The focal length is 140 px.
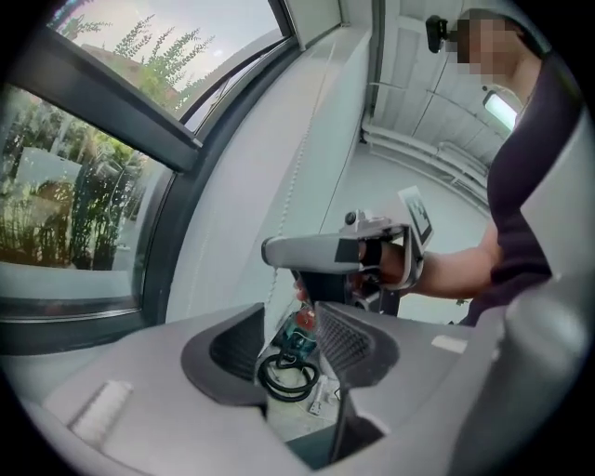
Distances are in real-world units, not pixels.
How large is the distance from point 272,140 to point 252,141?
63mm

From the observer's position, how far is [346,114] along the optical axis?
543mm

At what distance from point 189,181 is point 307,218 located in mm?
445

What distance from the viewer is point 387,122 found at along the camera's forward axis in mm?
1374

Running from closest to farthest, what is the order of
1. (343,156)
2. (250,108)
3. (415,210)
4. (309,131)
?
(415,210)
(309,131)
(250,108)
(343,156)

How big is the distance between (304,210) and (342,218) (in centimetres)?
134.3

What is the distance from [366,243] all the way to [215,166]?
420 millimetres

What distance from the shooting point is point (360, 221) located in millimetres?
155

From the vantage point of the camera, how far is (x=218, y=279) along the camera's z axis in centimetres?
29.2

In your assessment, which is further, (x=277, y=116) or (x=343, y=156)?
(x=343, y=156)

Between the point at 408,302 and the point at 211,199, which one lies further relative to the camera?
the point at 408,302

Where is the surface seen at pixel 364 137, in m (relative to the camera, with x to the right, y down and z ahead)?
(0.915, -1.255, 1.468)

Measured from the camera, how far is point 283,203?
0.321 metres

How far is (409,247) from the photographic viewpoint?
104 millimetres

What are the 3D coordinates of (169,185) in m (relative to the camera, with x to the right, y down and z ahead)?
(-0.389, -0.156, 0.344)

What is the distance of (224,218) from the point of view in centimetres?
31.0

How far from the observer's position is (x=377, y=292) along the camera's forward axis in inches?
4.80
